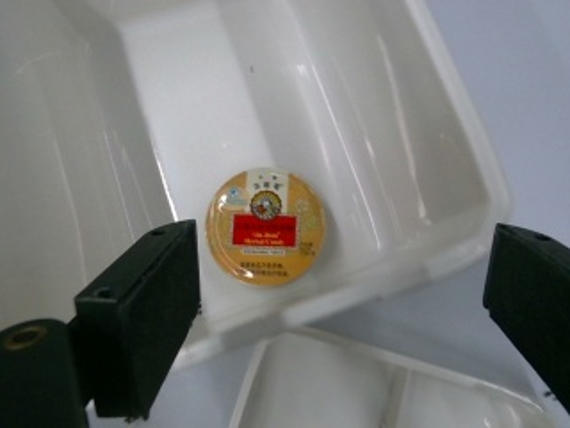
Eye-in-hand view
* **measured depth of the surface at [107, 393]:** 6.8 cm
* **depth at the surface at [560, 229]:** 24.6 cm
* **depth reading for the surface at [446, 325]:** 23.7 cm
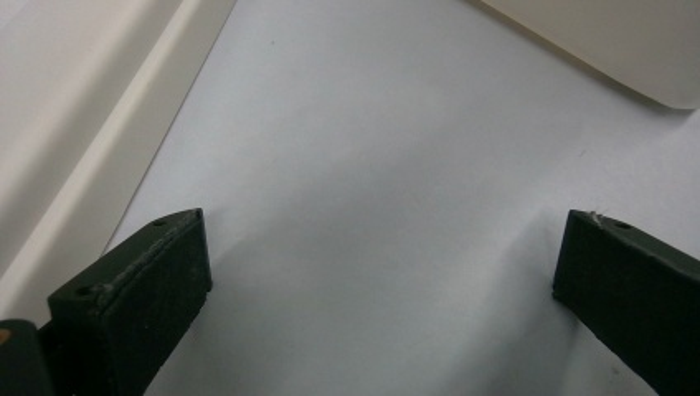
* **measured depth of the surface at [197, 83]:** 12.9 cm
* **depth at the surface at [633, 345]:** 6.6 cm
* **depth reading for the surface at [304, 315]:** 9.7 cm
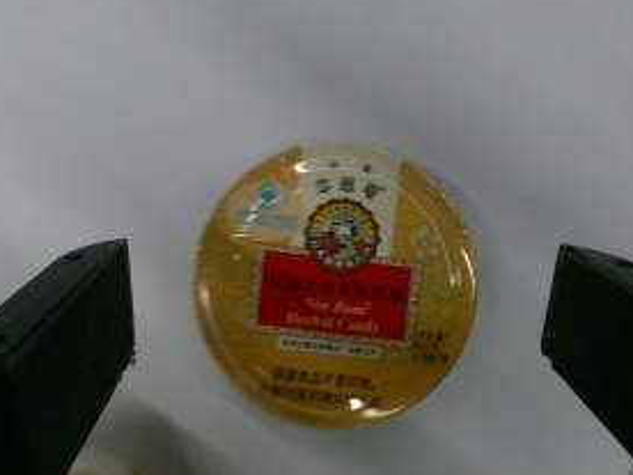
* **measured depth of the surface at [352, 258]:** 13.2 cm
* **depth at the surface at [230, 205]:** 13.1 cm
* **depth reading for the surface at [413, 320]:** 13.3 cm
